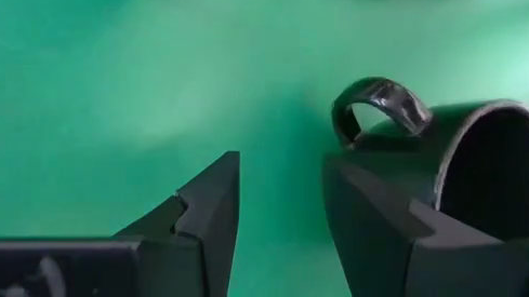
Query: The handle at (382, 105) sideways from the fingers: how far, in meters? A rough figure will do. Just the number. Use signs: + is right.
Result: 0.05
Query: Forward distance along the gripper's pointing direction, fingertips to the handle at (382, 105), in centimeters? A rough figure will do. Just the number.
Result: 6
